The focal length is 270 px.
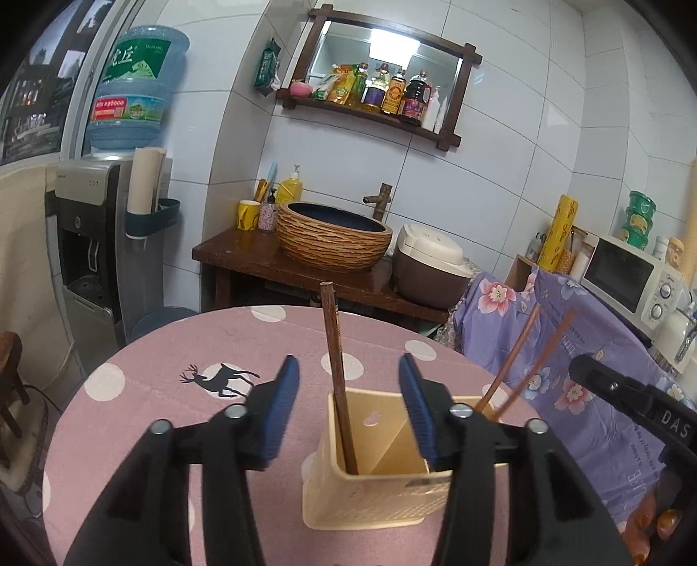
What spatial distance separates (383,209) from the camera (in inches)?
39.96

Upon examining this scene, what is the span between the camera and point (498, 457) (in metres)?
0.062

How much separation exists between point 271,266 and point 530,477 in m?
0.729

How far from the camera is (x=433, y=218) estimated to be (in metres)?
1.095

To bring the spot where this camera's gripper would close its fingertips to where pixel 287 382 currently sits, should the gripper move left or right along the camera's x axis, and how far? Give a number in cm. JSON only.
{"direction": "left", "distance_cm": 2.4}

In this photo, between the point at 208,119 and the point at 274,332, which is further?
the point at 208,119

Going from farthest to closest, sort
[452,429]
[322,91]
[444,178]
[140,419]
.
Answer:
[444,178], [322,91], [140,419], [452,429]

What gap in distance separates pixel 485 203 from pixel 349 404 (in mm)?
1171

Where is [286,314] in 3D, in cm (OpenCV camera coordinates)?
(-12.5, 4.4, 52.3)

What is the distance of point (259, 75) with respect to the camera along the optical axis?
0.613 m

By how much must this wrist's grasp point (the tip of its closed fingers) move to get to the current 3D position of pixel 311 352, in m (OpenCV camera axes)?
(-0.063, 0.068, 0.308)

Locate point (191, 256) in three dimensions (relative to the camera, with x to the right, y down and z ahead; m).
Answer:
(-0.517, -0.117, 0.762)

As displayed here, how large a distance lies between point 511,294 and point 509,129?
2.634 feet

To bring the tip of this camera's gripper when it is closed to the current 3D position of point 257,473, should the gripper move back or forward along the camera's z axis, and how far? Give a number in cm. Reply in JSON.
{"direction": "forward", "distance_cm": 9.3}

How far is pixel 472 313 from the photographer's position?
0.747 metres

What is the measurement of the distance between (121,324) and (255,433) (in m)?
0.847

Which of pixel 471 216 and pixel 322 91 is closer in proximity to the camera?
pixel 322 91

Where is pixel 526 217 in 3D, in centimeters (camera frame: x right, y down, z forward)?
(86.9, -36.5, 106.2)

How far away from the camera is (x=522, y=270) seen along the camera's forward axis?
1103 mm

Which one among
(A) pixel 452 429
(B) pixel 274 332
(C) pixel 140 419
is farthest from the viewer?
(B) pixel 274 332

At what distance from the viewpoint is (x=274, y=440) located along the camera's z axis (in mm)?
74

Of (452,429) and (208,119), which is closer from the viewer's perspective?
(452,429)

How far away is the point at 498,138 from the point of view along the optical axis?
0.917 metres

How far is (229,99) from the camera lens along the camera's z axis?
568 mm

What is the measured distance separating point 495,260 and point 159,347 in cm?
132.6

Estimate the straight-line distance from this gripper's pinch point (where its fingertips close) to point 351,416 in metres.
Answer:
0.080

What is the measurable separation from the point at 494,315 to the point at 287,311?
1.962 feet
